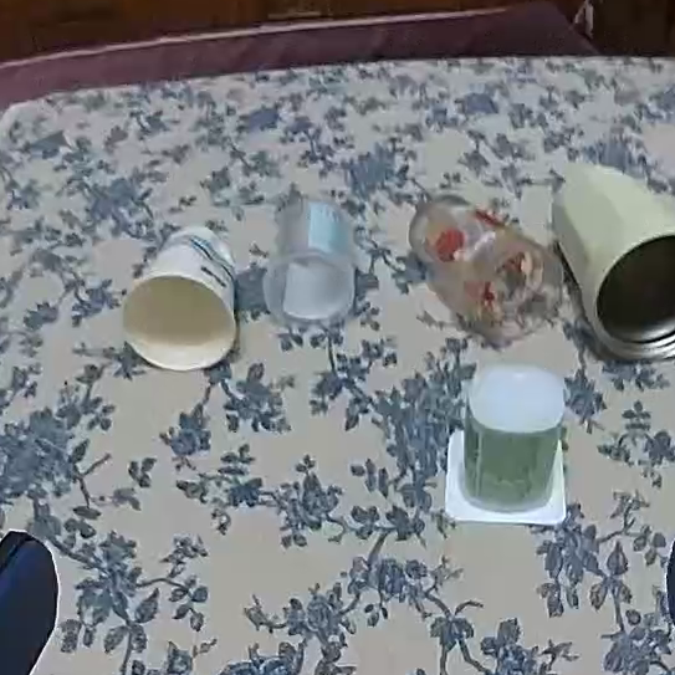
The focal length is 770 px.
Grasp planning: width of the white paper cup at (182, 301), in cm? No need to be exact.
7 centimetres

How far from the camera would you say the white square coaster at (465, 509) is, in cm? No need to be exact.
38 centimetres

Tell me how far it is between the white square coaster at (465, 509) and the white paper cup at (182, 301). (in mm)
208 millimetres

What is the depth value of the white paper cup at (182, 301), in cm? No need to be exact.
45 centimetres

